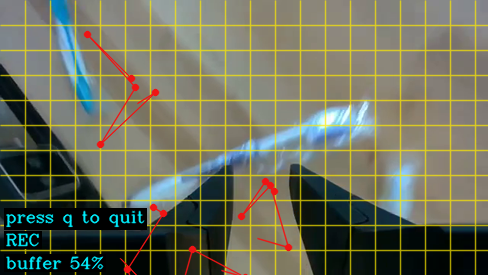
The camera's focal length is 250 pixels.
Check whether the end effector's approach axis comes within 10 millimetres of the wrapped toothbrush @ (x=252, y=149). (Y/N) N.
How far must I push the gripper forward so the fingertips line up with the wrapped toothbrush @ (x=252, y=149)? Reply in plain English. 74 millimetres from the fingertips.
